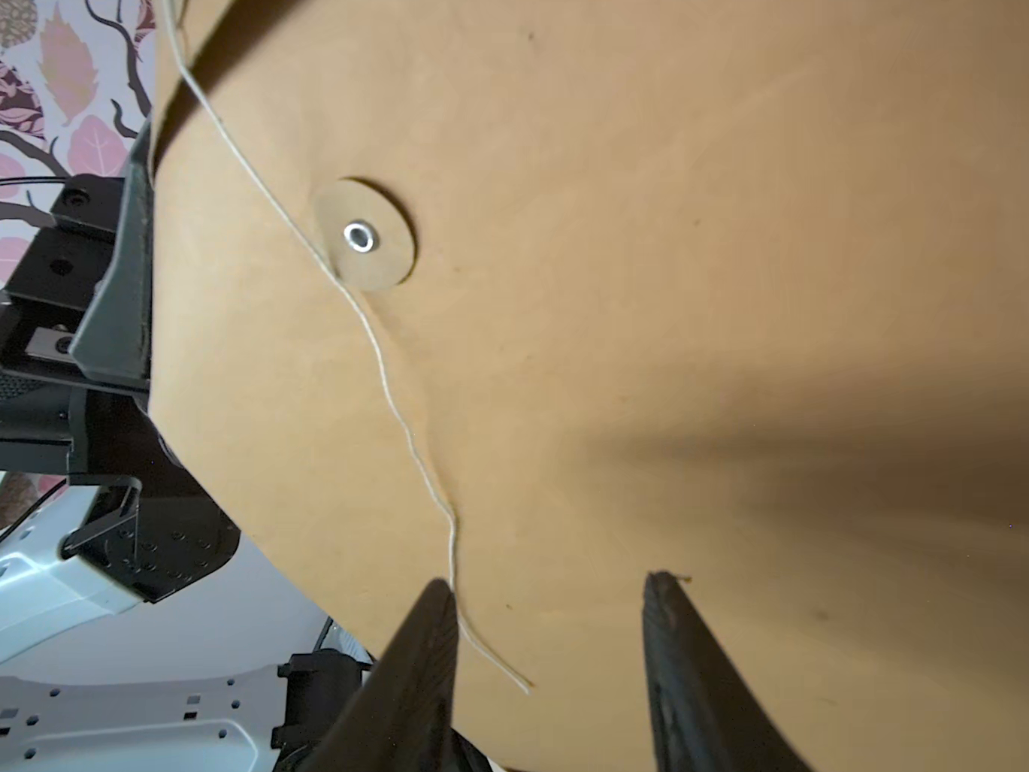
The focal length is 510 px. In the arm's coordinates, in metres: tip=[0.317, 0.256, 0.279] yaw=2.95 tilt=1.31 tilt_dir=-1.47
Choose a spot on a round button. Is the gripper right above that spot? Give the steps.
Round button: pixel (363, 235)
Where the gripper would land: (752, 657)
Error right in the picture ≈ -0.002 m
Error up in the picture ≈ 0.059 m
Picture right, in the arm's axes = (cos(yaw), sin(yaw)) = (cos(2.95), sin(2.95)) = (-0.982, 0.190)
Picture up, in the arm's axes = (-sin(yaw), cos(yaw)) = (-0.190, -0.982)
Move = error right × picture right + error up × picture up = -0.002 × (-0.982, 0.190) + 0.059 × (-0.190, -0.982) = (-0.009, -0.058) m
Target = tip + move = (0.317, 0.256) + (-0.009, -0.058) = (0.308, 0.198) m
Length of the move = √((-0.009)² + (-0.058)²) = 0.059 m
Lined up (within 0.02 m)? 0.059 ≥ 0.02, so no
